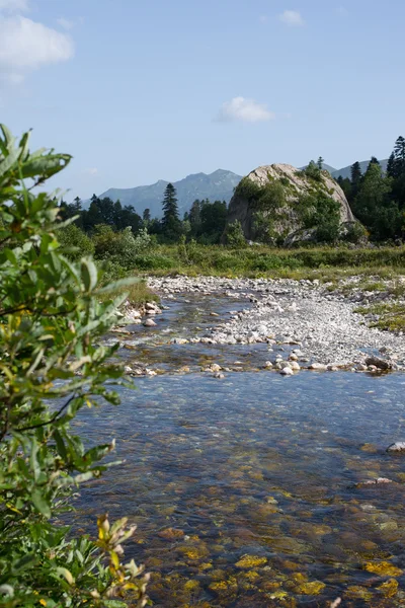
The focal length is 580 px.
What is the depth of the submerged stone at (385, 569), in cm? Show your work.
Endpoints: (363, 568), (402, 570)
Physical span ≈ 32.7 cm
Span in pixels = √((402 - 363)² + (570 - 568)²) = 39 px
Distance from the camera = focal length × physical span / span in pixels = 580 × 32.7 / 39 = 486.3 cm
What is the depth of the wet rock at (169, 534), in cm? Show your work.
Endpoints: (158, 533), (184, 533)
Physical span ≈ 23.7 cm
Span in pixels = 184 - 158 = 26 px
Distance from the camera = focal length × physical span / span in pixels = 580 × 23.7 / 26 = 528.7 cm
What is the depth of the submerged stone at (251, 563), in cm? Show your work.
Endpoints: (236, 562), (267, 562)
Physical span ≈ 26.9 cm
Span in pixels = 267 - 236 = 31 px
Distance from the camera = focal length × physical span / span in pixels = 580 × 26.9 / 31 = 503.3 cm
